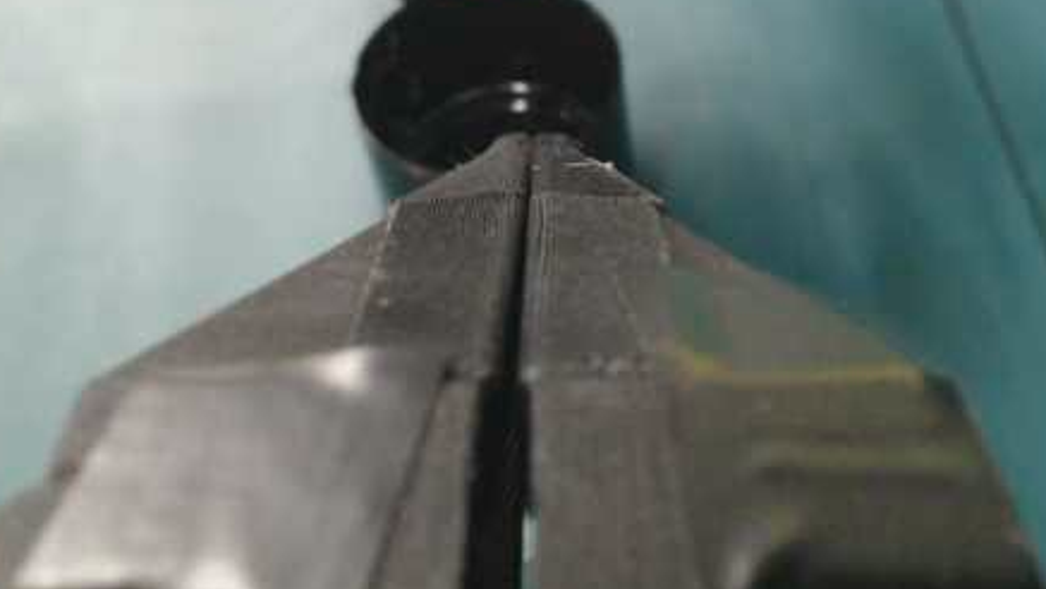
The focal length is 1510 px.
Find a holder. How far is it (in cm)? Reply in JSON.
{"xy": [487, 68], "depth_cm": 43.4}
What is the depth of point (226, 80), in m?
0.495
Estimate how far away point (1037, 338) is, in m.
0.402
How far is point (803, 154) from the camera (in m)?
0.452
